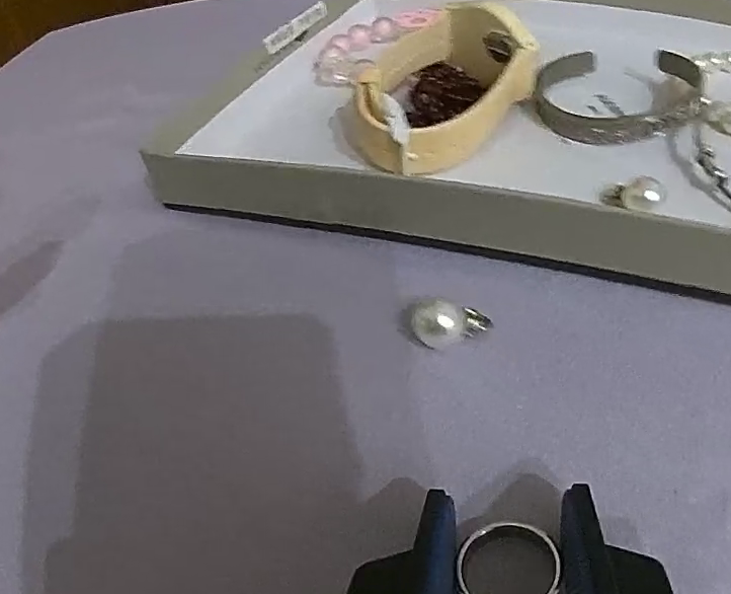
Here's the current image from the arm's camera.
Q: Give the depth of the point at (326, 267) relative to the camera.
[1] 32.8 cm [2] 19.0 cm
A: 2
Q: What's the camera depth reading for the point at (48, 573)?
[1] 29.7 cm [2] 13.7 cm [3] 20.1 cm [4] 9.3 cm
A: 2
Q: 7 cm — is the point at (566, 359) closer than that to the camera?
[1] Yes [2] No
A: 2
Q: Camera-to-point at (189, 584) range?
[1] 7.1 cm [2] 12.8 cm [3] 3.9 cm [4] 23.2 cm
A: 2
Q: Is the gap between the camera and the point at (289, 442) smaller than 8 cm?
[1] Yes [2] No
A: 2
